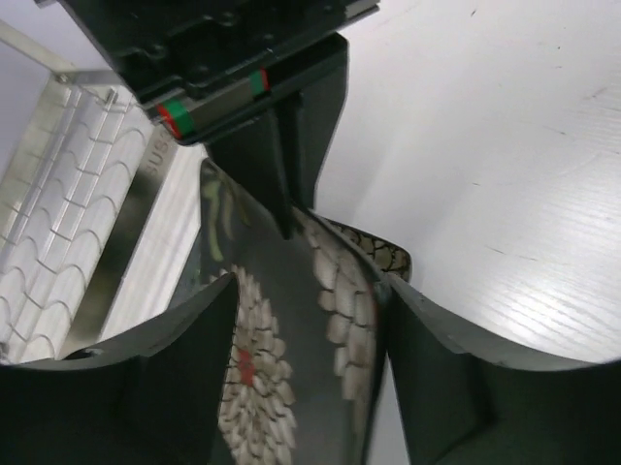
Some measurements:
**Question:** Is the distance from the camera to the spot at pixel column 595, row 297 smaller than the distance from the camera to the spot at pixel column 520, row 203?
**Answer:** Yes.

**Question:** How far does the spot at pixel column 46, row 32 lie from the point of view of this shot in cm?
**Answer:** 50.7 centimetres.

**Question:** I'd like the distance from the camera to the spot at pixel column 507, row 216. Report lengths in cm.
**Answer:** 23.5 centimetres.

**Question:** What depth would a depth sensor at the camera report for the spot at pixel column 430, row 256 in cm?
**Answer:** 25.3 centimetres.

